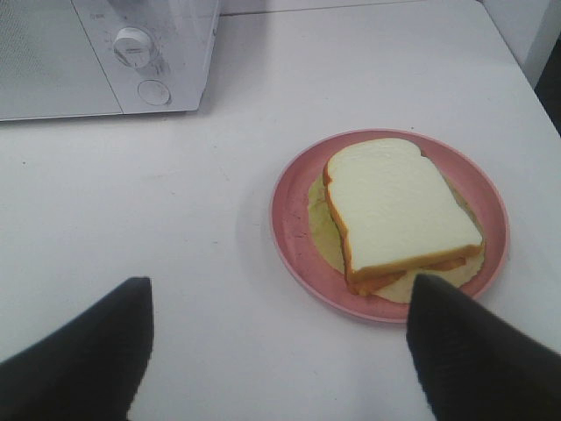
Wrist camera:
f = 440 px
* **gripper advance to level with the sandwich located at (x=399, y=211):** 23.7 cm
* **the round pink plate located at (x=294, y=228) distance (gripper tips):** 29.9 cm
* **side offset the sandwich located at (x=399, y=211):** 10.5 cm right
